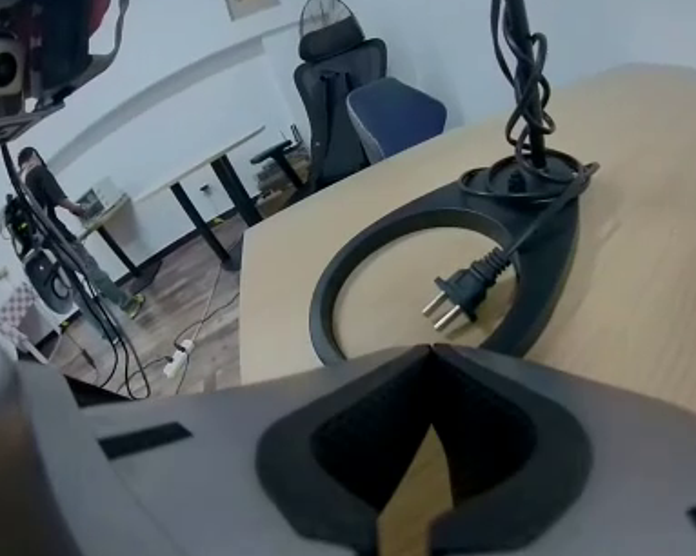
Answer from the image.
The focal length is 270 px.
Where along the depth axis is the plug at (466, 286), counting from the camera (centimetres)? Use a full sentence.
Measured from the camera, the plug at (466, 286) is 13.7 centimetres away.
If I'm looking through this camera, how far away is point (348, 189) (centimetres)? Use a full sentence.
Point (348, 189) has a depth from the camera of 32.8 centimetres.
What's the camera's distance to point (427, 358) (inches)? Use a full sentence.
Measured from the camera, point (427, 358) is 4.2 inches away.
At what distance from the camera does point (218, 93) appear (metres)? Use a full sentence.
The camera sees point (218, 93) at a depth of 2.133 metres.
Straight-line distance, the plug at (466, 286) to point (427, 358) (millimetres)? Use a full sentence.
Measured point to point, the plug at (466, 286) and point (427, 358) are 51 millimetres apart.
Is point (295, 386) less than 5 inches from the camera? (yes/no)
Yes
